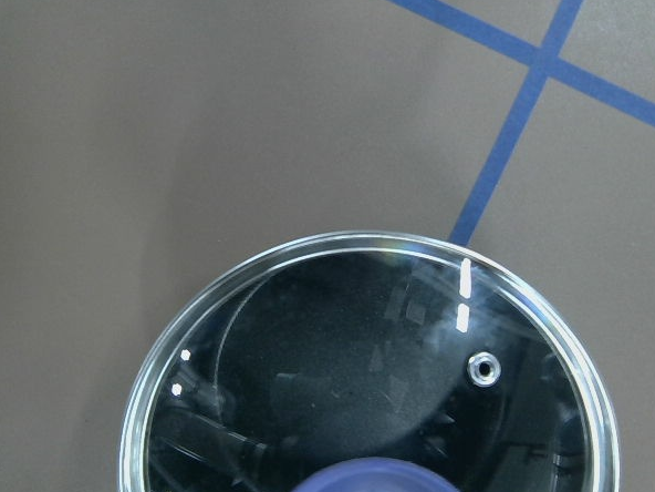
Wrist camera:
Given the spot at pixel (27, 457) and the spot at pixel (537, 328), return the one closer to the camera. spot at pixel (537, 328)
Tell me the distance between the camera and the spot at pixel (21, 31). Give it in mm. Number only. 256
Is the spot at pixel (356, 151) nearer than 400 mm to the camera or not? Return a boolean. True
Q: distance between the spot at pixel (356, 151) and the spot at pixel (27, 457)? Give it in mm. Number only. 242
Q: distance between the spot at pixel (21, 31) and the spot at pixel (357, 221)? Give it in mm. Number only. 192
What's the distance from my viewpoint to the spot at pixel (506, 192)? Give it in mm. Number only. 260
